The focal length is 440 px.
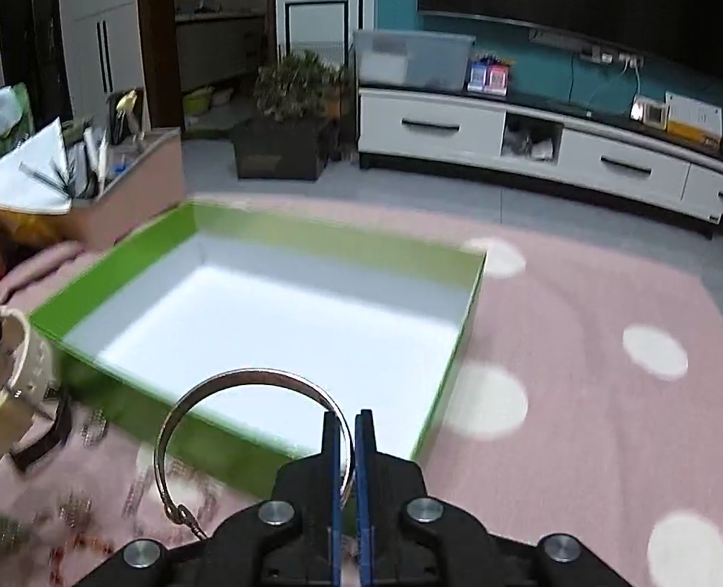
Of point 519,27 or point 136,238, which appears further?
point 519,27

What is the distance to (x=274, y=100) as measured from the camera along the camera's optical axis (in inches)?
73.68

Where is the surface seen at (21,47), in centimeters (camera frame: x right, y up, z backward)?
(-285.0, 214.1, -246.6)

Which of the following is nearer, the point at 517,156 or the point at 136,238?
the point at 136,238

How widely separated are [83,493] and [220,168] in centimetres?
197.2

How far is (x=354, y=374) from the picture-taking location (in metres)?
0.314

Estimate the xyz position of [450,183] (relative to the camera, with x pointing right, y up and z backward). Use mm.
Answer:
(379, 467, -1814)

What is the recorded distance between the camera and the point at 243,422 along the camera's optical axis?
27.5 centimetres

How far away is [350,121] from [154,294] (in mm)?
1765

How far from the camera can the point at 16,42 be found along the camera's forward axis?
2.401 m

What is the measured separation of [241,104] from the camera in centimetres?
326.7

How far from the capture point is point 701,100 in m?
1.470

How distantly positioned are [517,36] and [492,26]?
116mm

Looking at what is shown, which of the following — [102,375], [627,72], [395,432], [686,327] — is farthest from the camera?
[627,72]

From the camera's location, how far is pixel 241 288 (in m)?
0.401

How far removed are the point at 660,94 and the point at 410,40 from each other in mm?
1182

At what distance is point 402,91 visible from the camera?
1.644 metres

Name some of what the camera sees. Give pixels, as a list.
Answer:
- dark bracelet [44, 449]
- silver bangle [241, 378]
